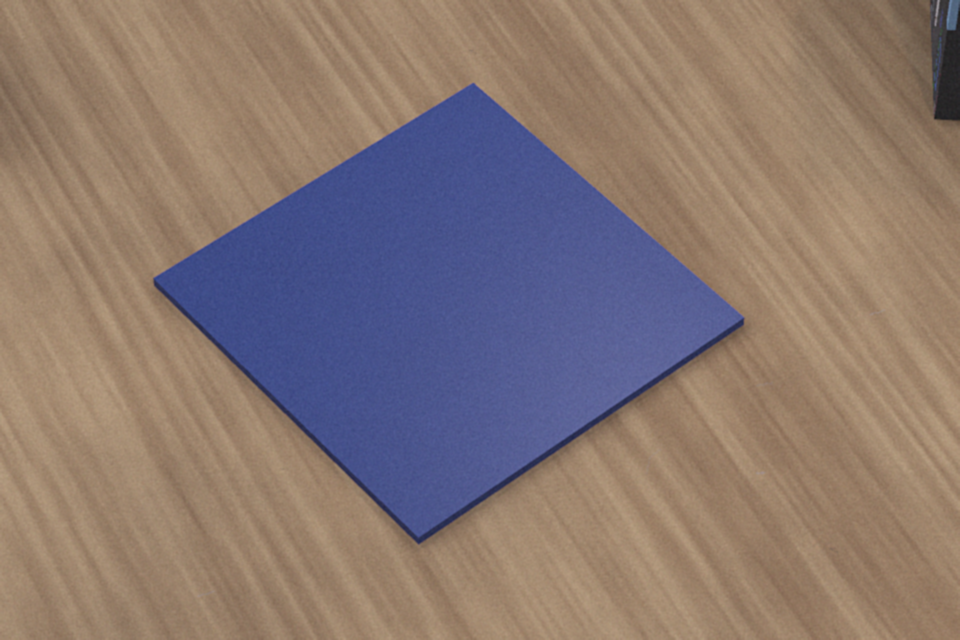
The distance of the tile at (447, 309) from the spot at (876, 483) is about 11.7 cm.
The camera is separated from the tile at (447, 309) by 86.8 cm.
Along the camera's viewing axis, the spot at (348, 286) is 87.3 cm out.
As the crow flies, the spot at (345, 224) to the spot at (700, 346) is 9.8 cm.
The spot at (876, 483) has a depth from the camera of 83.7 cm.
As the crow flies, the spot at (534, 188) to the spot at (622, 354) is 5.9 cm.
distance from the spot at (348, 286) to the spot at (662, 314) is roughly 8.0 cm
